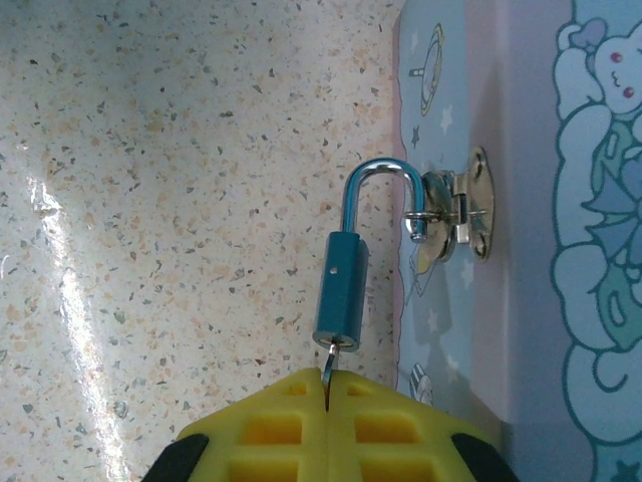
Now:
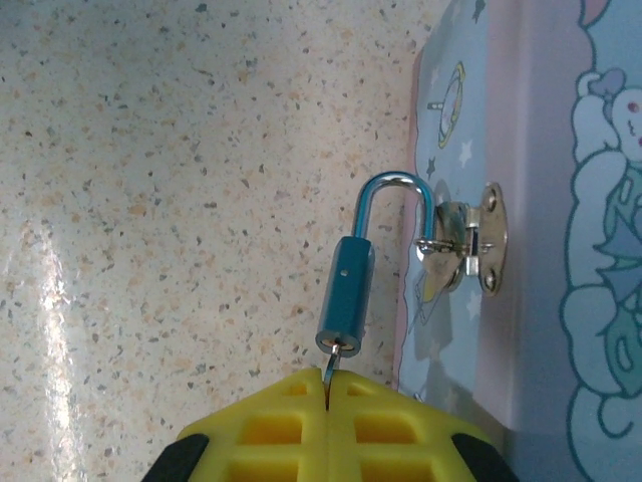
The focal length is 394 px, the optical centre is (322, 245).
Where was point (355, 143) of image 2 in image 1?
[360, 38]
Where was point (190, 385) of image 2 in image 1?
[231, 290]
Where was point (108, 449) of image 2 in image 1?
[163, 359]
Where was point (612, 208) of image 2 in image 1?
moved
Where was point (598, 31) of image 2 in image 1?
out of view
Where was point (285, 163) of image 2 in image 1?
[294, 65]
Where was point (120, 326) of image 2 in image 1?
[156, 242]
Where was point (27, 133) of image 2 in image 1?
[31, 61]
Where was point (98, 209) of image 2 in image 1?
[116, 130]
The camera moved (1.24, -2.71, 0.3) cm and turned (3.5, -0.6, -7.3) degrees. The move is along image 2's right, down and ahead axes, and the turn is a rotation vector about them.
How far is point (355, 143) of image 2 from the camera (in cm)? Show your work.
Same point in image 1: (360, 38)
Lens distortion: small
Without the rotation = (360, 38) rotated by (-3.5, 0.6, 7.3) degrees = (387, 74)
Parallax in y = 74 - 143 = -69 px
Pixels from centre = 74 - 245 = -171 px
Depth = (focal length × move down - pixels from centre × move ahead) / parallax = (394 × (-2.71) - (-171) × 0.3) / (-69) = (-1067.74 - (-51.3)) / (-69) = -1016.44 / (-69) = 14.7 cm
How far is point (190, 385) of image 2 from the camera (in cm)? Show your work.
Same point in image 1: (231, 290)
Lens distortion: small
Without the rotation = (231, 290) rotated by (-3.5, 0.6, 7.3) degrees = (228, 303)
Parallax in y = 303 - 385 = -82 px
Pixels from centre = 303 - 245 = 58 px
Depth = (focal length × move down - pixels from centre × move ahead) / parallax = (394 × (-2.71) - 58 × 0.3) / (-82) = (-1067.74 - 17.4) / (-82) = -1085.14 / (-82) = 13.2 cm
